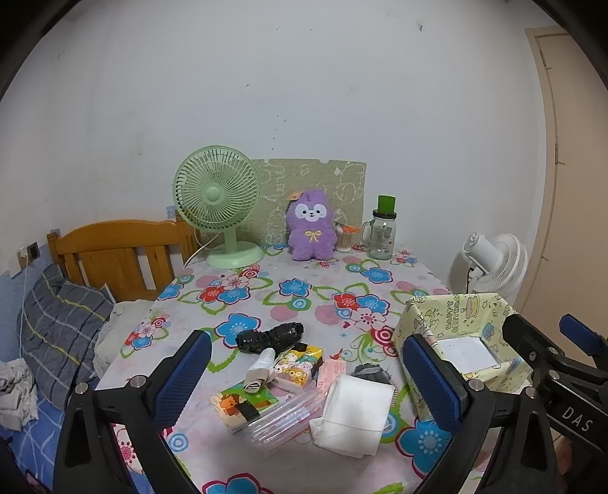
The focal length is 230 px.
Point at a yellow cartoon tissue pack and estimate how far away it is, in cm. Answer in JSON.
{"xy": [296, 366], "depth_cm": 28.9}
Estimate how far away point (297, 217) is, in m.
0.662
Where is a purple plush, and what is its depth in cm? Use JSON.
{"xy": [313, 237], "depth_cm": 64.5}
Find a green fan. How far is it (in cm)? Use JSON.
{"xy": [216, 184], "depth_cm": 47.5}
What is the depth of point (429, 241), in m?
0.822
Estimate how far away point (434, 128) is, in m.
0.639
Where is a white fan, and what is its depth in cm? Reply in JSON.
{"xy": [501, 258], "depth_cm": 64.3}
